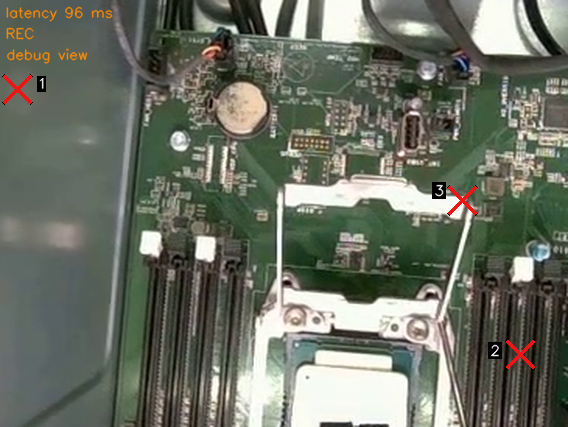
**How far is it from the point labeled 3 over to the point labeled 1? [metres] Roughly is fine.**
About 0.16 m

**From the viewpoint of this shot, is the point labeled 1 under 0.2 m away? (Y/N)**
Y

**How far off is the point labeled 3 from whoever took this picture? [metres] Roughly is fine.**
About 0.23 m

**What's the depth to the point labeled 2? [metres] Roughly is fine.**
About 0.23 m

